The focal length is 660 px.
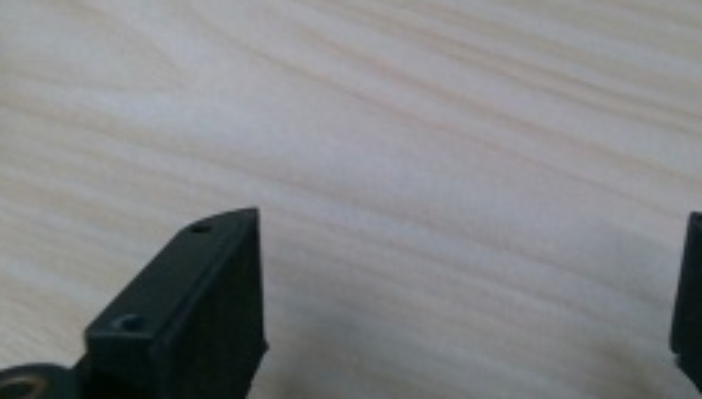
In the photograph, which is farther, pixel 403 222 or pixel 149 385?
pixel 403 222

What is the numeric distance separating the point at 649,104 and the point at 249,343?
9.8 cm

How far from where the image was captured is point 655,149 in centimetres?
13.0

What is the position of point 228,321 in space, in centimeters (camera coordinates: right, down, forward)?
(-1.5, 1.5, 8.2)

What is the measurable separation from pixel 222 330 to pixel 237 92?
0.07 m

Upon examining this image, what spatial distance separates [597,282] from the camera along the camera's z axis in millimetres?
118

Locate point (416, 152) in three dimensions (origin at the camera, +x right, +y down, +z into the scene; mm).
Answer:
(13, -10, 134)

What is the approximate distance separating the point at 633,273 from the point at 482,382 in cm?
3.5

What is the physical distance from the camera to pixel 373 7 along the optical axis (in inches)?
5.96

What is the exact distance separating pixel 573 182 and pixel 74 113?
10.5cm

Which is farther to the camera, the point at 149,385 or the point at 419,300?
the point at 419,300

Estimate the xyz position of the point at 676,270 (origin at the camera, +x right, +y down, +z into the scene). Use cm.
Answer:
(6.1, 1.3, 11.9)

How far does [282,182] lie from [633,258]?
6.9 cm

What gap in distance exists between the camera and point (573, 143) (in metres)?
0.13

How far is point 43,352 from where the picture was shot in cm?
12.2

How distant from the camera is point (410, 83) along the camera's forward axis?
0.463ft

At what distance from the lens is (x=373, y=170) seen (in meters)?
0.13

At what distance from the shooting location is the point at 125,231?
0.429ft

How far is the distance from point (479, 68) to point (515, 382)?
0.07 m

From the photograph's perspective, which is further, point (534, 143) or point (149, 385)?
point (534, 143)

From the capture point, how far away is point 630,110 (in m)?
0.14
